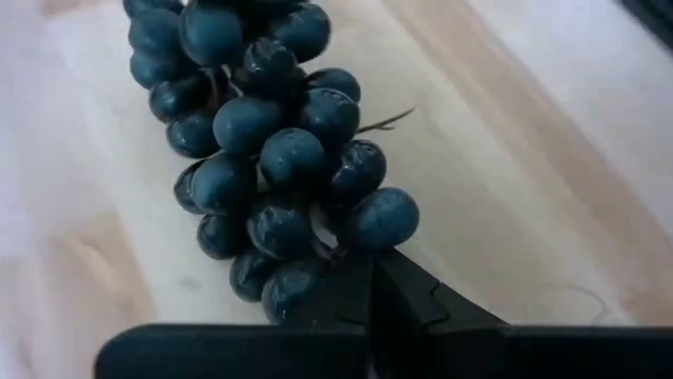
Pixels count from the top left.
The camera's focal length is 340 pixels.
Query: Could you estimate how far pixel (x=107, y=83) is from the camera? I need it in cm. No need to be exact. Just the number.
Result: 13
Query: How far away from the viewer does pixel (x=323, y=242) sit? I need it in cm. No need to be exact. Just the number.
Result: 10
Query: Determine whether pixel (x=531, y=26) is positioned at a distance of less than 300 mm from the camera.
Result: Yes.
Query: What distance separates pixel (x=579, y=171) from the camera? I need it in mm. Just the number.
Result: 128
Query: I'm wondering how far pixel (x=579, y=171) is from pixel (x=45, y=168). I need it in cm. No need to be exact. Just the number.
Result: 19
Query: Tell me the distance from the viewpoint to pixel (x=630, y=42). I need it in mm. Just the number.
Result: 149
